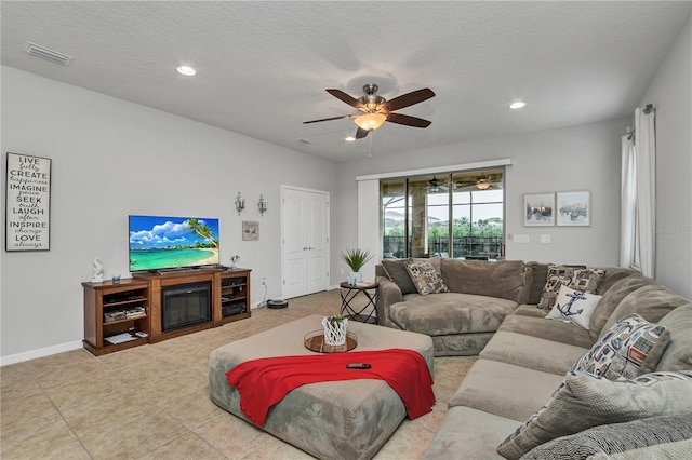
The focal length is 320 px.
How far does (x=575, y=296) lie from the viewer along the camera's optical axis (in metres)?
2.91

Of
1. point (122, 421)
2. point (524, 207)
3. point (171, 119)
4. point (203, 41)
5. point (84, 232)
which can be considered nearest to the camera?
point (122, 421)

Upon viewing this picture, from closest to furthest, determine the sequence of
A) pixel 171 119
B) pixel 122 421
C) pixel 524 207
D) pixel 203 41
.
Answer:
1. pixel 122 421
2. pixel 203 41
3. pixel 171 119
4. pixel 524 207

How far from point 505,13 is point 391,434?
9.67ft

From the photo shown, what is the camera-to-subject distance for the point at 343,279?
7164mm

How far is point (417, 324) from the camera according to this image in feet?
10.9

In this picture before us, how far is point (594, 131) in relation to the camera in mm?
4672

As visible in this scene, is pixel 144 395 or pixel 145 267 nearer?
pixel 144 395

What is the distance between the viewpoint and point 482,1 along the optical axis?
218 cm

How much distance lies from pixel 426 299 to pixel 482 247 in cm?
249

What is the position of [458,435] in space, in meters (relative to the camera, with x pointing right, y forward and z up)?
(0.45, 1.28, -0.82)

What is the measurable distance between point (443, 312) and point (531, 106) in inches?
112

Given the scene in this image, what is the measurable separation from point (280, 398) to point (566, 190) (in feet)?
16.5

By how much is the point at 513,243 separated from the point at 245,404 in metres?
4.77

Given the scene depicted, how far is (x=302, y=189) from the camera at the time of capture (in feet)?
20.9

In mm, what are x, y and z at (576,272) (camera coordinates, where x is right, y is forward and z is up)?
(2345, 3275, -434)

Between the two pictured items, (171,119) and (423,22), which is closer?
(423,22)

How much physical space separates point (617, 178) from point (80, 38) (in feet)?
20.7

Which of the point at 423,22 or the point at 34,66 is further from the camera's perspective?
the point at 34,66

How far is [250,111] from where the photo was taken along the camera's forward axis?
421cm

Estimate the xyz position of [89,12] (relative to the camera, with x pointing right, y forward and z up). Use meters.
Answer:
(-1.84, 2.30, 1.56)

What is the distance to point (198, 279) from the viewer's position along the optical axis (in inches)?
161

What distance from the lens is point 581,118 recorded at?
448 centimetres
